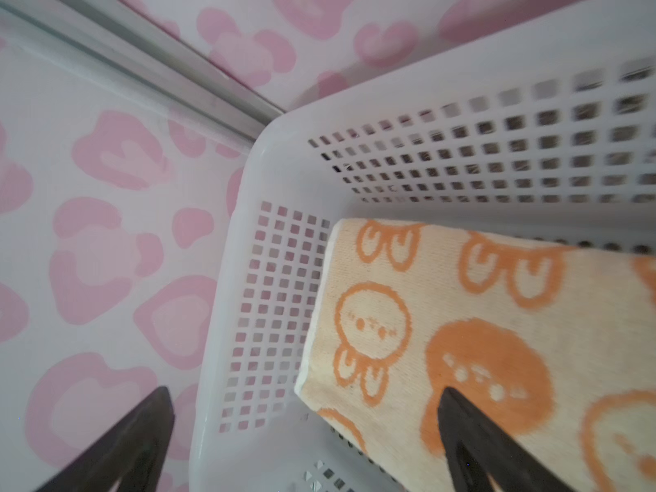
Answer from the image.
<question>What is the true 3D distance from pixel 437,100 to the basket wall located at 273,298? Use centimetres. Answer in a sentence.</question>
<answer>Measured in 3D, the distance from pixel 437,100 to the basket wall located at 273,298 is 16cm.</answer>
<question>Roughly how far is the towel located at 516,340 from pixel 373,366 in the actual scene? Use centimetres. Tell me briefly.</question>
<answer>Straight-line distance, the towel located at 516,340 to pixel 373,366: 8cm.</answer>
<question>which is deeper the basket wall located at 273,298 or the towel located at 516,340
Answer in a sentence.</question>
<answer>When the basket wall located at 273,298 and the towel located at 516,340 are compared by camera distance, the farther is the basket wall.</answer>
<question>What's the range from the camera to pixel 332,195? Use centimetres. Answer in a sentence.</question>
<answer>From where the picture was taken, pixel 332,195 is about 23cm away.</answer>
<question>Which one is less deep in the scene, pixel 463,185 or pixel 491,73? Answer in a sentence.</question>
<answer>The nearer to the camera, of pixel 463,185 and pixel 491,73, is pixel 491,73.</answer>
<question>What's the z-distance of pixel 447,443 from the camera? Use centimetres. Tell me briefly.</question>
<answer>From the lens, pixel 447,443 is about 9cm away.</answer>
<question>Let me know the depth of pixel 249,100. Use centimetres. Tell me briefly.</question>
<answer>The camera is separated from pixel 249,100 by 23cm.</answer>
